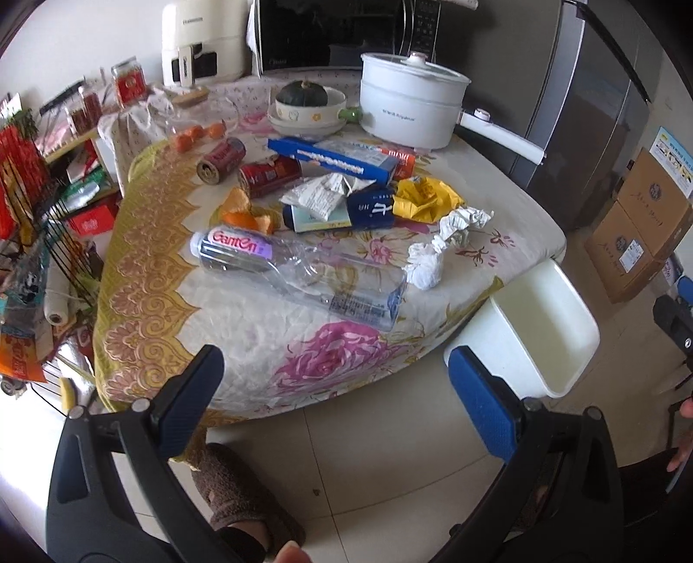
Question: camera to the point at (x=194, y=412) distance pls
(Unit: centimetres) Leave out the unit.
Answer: 7.9

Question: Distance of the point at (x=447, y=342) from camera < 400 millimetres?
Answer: Nope.

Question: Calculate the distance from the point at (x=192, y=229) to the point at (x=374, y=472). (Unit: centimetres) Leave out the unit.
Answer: 53.4

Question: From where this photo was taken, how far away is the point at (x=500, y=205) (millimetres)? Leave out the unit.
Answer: 404

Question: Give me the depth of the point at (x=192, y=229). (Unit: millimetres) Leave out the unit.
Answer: 332

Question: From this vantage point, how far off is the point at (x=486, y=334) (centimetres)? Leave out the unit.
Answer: 37.5

